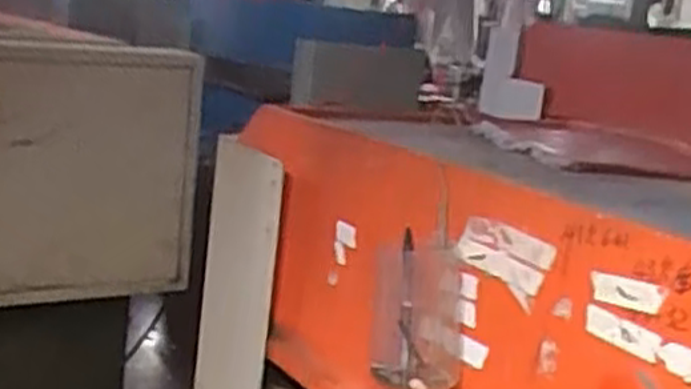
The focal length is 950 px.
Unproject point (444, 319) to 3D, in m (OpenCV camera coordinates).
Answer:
(0.083, 0.106, 0.813)

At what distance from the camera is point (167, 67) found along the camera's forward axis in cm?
180.2

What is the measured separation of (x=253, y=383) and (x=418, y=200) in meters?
0.365

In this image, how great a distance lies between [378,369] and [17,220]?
1.134 meters

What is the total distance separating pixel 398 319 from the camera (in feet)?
2.489

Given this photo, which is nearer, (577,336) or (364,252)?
(577,336)

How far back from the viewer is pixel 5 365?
6.408 ft

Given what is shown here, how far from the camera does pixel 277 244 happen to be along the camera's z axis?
1.090 m

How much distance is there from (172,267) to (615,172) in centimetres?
120.2

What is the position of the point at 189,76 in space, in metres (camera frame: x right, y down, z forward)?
(-0.317, -0.240, 1.910)

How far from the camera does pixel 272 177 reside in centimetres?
106.3

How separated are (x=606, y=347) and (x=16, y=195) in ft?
4.284

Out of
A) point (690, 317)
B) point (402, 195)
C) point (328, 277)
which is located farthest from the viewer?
point (328, 277)

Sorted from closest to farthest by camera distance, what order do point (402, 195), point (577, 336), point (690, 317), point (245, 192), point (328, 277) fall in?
point (690, 317)
point (577, 336)
point (402, 195)
point (328, 277)
point (245, 192)

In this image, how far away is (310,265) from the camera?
1.036 m

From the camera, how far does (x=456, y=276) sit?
79.0 cm

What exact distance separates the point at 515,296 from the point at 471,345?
0.224ft

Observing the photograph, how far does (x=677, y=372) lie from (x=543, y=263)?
0.486 ft

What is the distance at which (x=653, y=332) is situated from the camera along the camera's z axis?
0.640m

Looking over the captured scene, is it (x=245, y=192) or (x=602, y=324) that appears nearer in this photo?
(x=602, y=324)

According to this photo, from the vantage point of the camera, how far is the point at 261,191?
1.078m

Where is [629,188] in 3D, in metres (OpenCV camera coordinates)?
(0.255, -0.005, 0.877)

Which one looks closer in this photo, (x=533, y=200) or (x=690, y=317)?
(x=690, y=317)
